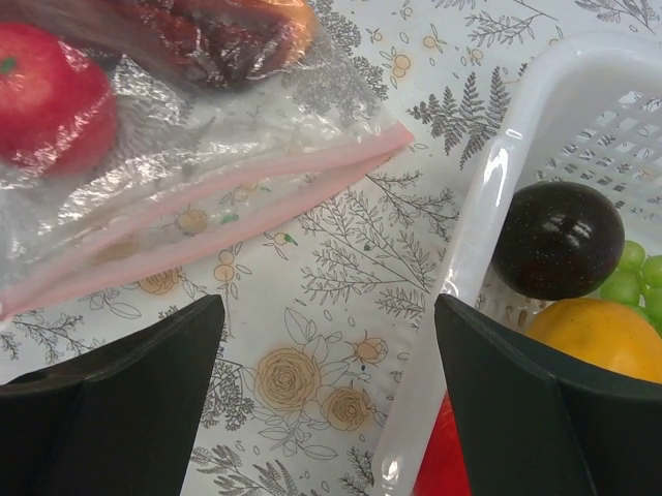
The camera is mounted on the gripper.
**Question:** How much more depth does the surface at 369,335 have than the dark purple ball at 560,239 in cm?
**Answer:** 6 cm.

**Question:** Work out how far the surface at 238,182 is from the camera's viewpoint. Answer in cm.
**Answer:** 26 cm.

**Question:** Between the surface at 552,212 and the surface at 92,245, which is nearer the lens?
**Answer:** The surface at 552,212.

**Question:** Estimate depth: the surface at 126,395. Answer in cm.
**Answer:** 8 cm.

